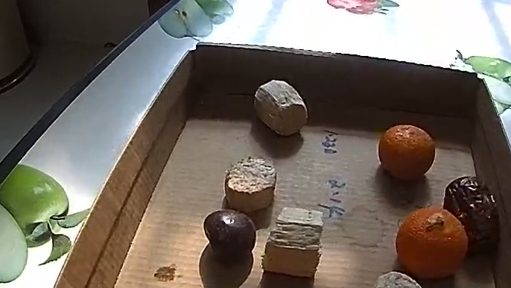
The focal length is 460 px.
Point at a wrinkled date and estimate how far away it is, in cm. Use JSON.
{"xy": [473, 204], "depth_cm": 23.1}
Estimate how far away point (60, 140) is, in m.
0.253
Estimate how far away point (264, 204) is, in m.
0.243
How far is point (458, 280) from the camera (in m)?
0.224
